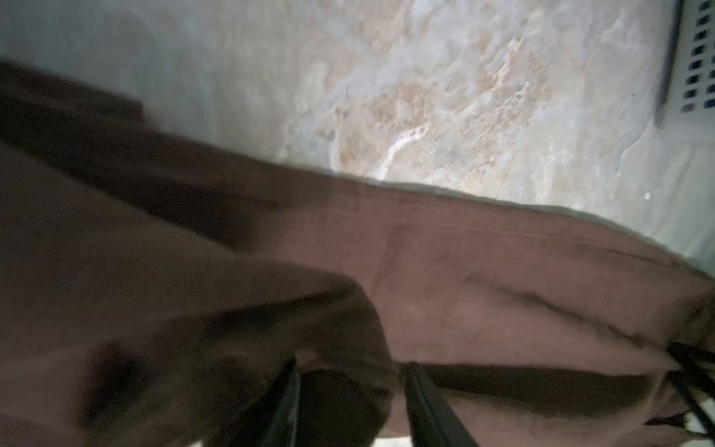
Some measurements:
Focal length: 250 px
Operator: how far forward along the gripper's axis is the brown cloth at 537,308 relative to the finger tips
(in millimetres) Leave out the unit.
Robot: 90
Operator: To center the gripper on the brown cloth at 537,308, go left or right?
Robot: right
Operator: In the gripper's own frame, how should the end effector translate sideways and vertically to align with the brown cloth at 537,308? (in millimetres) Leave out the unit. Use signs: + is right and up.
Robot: 151, -54
